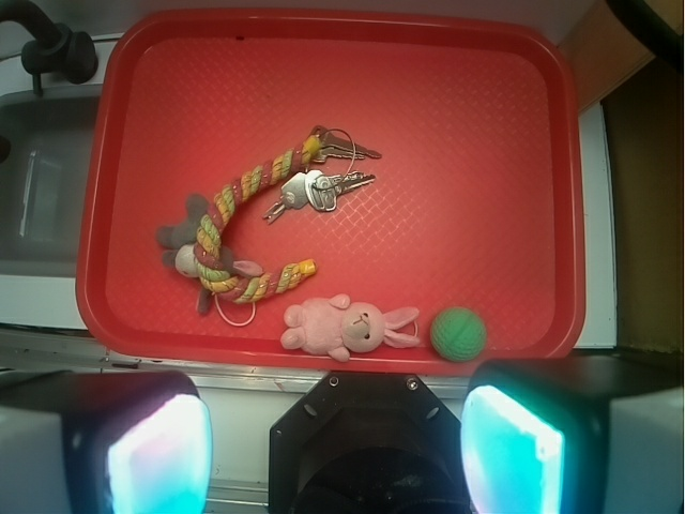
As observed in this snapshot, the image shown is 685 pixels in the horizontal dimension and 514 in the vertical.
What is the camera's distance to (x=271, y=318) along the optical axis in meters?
0.29

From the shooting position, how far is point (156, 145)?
0.30 metres

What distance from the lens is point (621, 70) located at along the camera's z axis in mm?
232

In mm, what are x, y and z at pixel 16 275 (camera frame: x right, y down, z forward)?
(-282, 12, 300)

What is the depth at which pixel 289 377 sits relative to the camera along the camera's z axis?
0.28 meters

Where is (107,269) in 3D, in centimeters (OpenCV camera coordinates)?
(-18.6, 0.6, 29.5)

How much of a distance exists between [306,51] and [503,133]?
0.19 m

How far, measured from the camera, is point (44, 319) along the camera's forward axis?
0.30 metres

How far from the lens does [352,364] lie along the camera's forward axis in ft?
0.90

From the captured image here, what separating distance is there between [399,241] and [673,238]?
211 mm

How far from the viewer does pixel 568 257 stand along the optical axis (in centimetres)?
28.2

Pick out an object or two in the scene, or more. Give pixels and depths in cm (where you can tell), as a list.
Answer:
- green ball (457, 332): 26.1 cm
- grey-and-white plush animal (177, 233): 26.6 cm
- keys (317, 190): 29.4 cm
- rope (227, 202)
- pink plush bunny (344, 323): 26.6 cm

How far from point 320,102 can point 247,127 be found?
0.222 feet

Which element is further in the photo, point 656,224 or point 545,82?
point 545,82

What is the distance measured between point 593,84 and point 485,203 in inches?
5.15

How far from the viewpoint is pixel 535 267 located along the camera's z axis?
29.0cm
